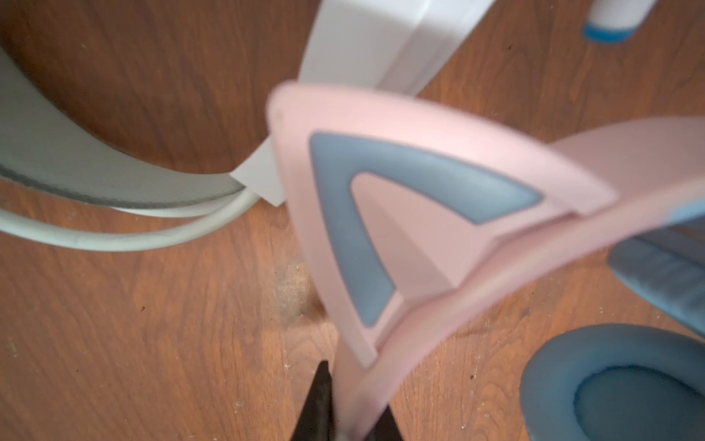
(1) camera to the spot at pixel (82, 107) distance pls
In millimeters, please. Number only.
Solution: 114
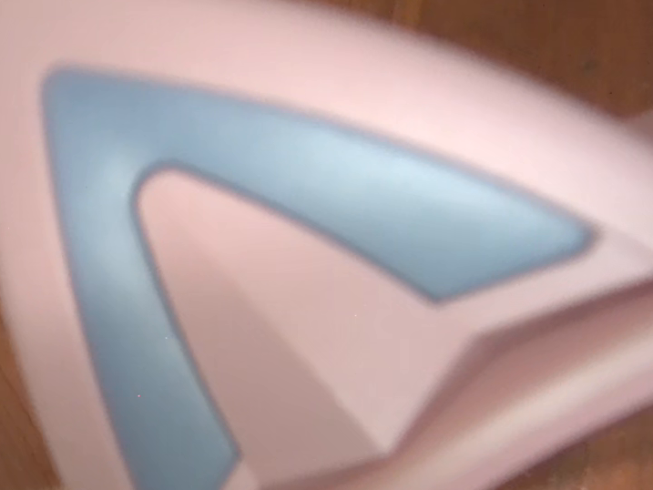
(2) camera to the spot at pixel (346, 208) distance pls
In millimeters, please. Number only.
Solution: 53
